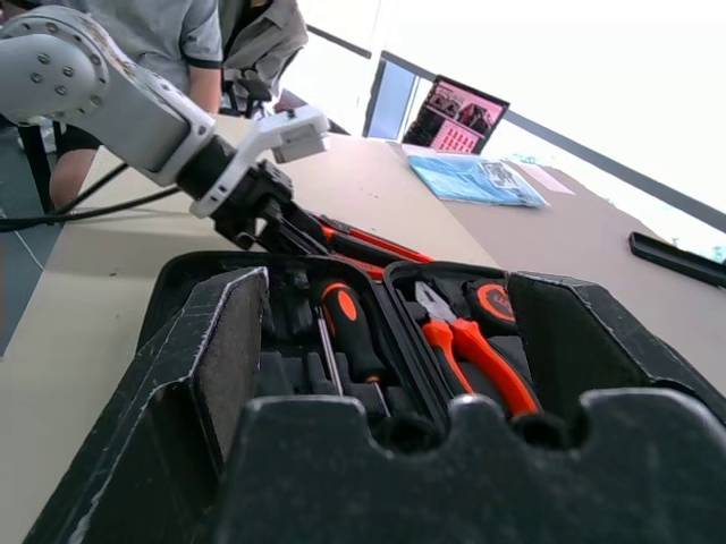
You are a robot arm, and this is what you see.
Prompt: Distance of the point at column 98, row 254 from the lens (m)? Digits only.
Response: 0.32

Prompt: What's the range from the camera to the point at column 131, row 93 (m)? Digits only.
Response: 0.27

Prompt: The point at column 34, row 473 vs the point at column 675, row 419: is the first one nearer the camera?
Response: No.

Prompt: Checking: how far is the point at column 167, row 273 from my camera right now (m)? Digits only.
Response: 0.27

